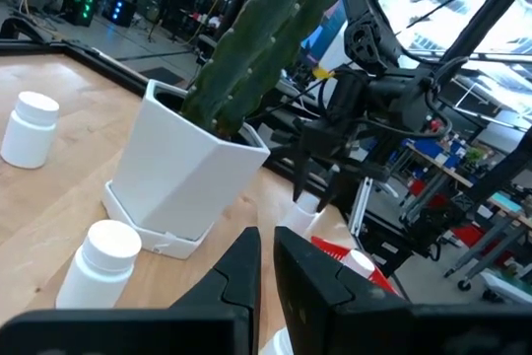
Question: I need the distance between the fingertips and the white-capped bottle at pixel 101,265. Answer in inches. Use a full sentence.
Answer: The straight-line distance between the gripper tips and the white-capped bottle at pixel 101,265 is 5.5 inches.

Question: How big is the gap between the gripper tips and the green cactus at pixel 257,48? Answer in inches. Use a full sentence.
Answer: The gap between the jaw tips and the green cactus at pixel 257,48 is about 8.4 inches.

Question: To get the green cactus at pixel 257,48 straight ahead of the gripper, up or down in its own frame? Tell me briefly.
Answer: Go up.

